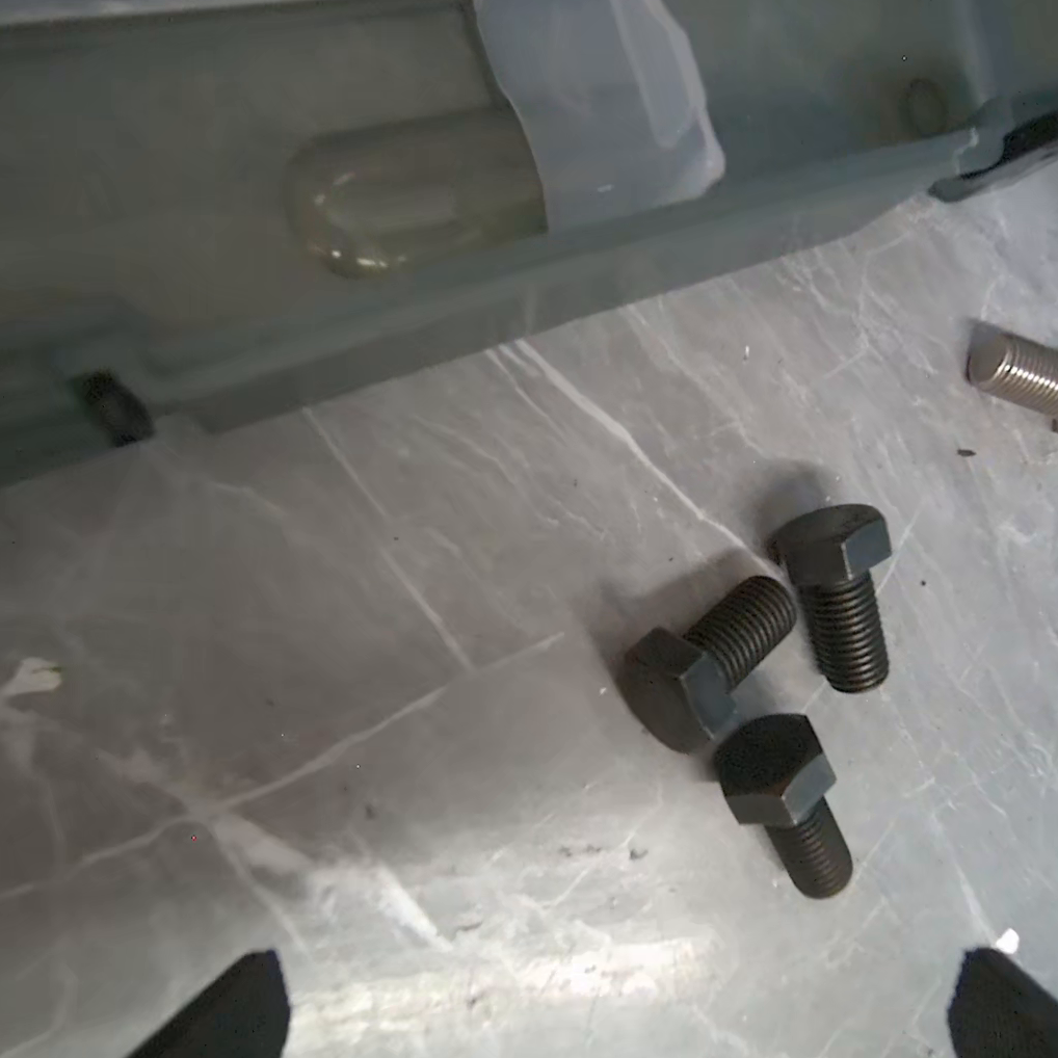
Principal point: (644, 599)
The camera defines the axes x right, y up, z backward. What's the position of the black nut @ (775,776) relative to it in cm? (3.3, -3.7, -15.0)
in camera coordinates (x right, y up, z backward), what is the position of the black bolt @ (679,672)? use cm. (1.1, -1.5, -13.6)
